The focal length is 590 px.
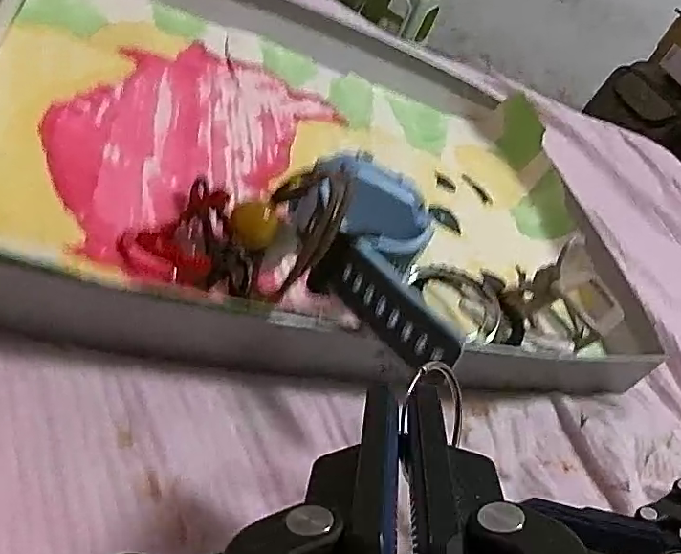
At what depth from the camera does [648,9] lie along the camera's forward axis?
2265 millimetres

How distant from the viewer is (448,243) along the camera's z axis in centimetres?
30.6

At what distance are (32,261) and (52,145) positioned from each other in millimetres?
96

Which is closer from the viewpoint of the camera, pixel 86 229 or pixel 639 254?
pixel 86 229

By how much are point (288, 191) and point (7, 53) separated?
14.9 centimetres

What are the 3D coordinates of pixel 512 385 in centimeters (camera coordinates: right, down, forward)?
(7.3, 4.7, 24.3)

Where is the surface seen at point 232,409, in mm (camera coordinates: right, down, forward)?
(-32, 39, 171)

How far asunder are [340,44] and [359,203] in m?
0.195

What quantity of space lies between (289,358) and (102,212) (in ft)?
0.280

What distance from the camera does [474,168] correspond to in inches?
15.41

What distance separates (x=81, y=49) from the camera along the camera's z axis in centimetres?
25.3

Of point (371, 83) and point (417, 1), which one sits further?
point (417, 1)

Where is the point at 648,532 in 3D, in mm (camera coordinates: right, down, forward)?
(103, 89, 169)

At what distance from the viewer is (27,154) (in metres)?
0.195

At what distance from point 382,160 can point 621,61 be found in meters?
2.694

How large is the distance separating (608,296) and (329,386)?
0.179 metres

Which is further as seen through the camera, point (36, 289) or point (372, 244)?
point (372, 244)

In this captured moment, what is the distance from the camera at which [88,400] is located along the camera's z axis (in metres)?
0.147

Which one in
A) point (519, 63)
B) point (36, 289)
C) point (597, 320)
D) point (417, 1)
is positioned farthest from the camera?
point (519, 63)

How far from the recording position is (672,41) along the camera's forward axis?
5.059ft

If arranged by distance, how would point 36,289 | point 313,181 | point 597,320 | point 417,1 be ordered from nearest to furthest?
1. point 36,289
2. point 313,181
3. point 597,320
4. point 417,1

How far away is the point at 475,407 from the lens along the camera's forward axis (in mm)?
233

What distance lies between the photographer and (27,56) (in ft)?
0.747
